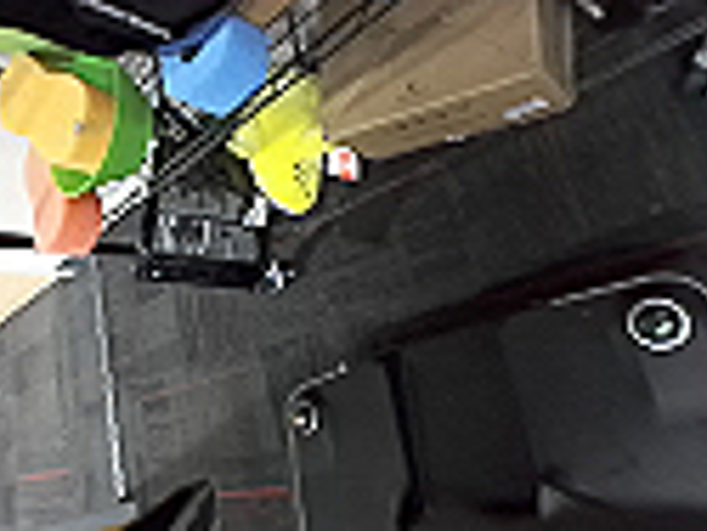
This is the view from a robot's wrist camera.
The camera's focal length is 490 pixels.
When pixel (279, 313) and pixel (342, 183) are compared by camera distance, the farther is pixel (279, 313).
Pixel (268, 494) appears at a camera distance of 128.9 cm.
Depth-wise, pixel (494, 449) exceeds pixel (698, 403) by 14.3 cm.
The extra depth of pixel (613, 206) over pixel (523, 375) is 20.6 cm.
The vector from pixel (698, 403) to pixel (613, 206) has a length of 40.1 cm.
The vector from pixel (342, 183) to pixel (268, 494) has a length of 85.4 cm.
